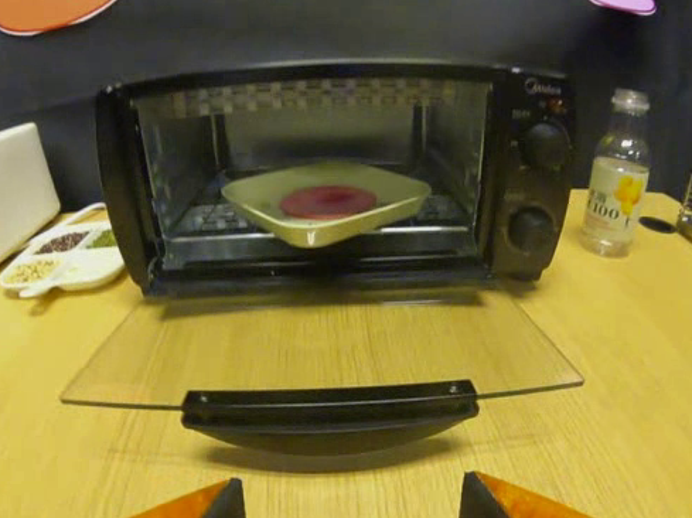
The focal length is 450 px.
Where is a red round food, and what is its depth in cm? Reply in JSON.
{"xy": [320, 201], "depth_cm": 33.4}
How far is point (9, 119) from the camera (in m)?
0.464
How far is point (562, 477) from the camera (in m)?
0.192
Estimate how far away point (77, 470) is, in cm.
18.8
